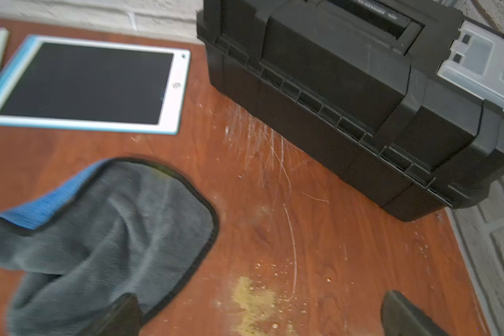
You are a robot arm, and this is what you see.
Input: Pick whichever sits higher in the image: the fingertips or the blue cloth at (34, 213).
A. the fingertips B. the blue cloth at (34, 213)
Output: B
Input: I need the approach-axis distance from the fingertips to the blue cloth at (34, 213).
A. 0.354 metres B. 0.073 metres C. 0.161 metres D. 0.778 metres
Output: C
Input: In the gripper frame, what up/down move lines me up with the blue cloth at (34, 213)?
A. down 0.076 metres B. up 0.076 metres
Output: A
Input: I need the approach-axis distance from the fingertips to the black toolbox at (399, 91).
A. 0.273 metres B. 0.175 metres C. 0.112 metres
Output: B
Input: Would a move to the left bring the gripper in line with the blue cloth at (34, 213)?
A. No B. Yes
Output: B
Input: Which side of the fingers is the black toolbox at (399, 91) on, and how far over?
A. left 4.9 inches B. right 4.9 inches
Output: B
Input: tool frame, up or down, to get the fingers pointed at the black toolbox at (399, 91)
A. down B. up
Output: B
